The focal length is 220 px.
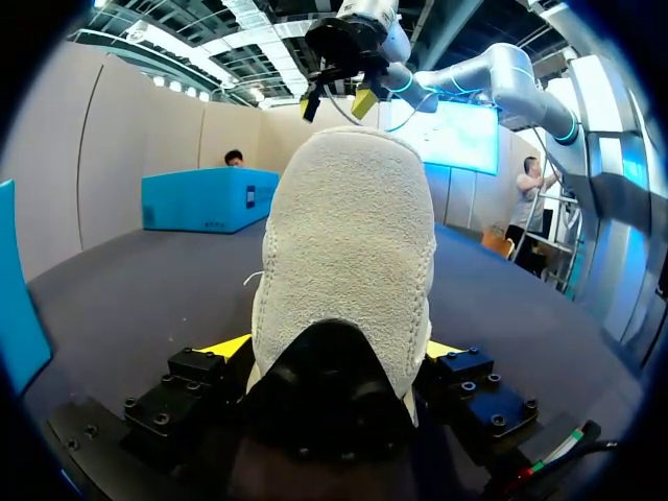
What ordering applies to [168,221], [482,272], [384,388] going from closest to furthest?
1. [384,388]
2. [482,272]
3. [168,221]

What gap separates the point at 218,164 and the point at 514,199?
3.37 metres

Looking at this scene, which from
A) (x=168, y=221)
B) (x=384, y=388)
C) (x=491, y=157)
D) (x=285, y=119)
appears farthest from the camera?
(x=285, y=119)

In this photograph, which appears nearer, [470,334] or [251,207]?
[470,334]

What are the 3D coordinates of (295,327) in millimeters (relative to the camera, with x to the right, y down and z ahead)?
(-10, 19, 57)

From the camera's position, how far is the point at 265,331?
0.06 metres

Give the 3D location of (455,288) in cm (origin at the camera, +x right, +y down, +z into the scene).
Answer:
(16.1, 4.3, 25.5)

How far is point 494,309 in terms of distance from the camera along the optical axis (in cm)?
20.1

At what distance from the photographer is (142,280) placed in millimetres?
196

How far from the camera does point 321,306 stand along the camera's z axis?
0.06m

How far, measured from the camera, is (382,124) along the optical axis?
2068 mm

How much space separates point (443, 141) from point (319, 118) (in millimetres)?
1377

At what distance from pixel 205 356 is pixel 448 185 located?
7.880ft

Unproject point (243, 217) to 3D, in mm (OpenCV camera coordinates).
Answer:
(-206, -89, 482)

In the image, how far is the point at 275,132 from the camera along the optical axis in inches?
91.60

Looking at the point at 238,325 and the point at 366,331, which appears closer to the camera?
the point at 366,331

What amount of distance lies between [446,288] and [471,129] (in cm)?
199.8

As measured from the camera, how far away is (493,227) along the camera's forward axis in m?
1.57

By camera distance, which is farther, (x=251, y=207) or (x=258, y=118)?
(x=258, y=118)

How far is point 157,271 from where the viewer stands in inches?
8.84

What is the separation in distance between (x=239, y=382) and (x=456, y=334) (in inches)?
6.80

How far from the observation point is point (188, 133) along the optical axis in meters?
1.70

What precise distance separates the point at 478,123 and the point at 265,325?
223.8 centimetres
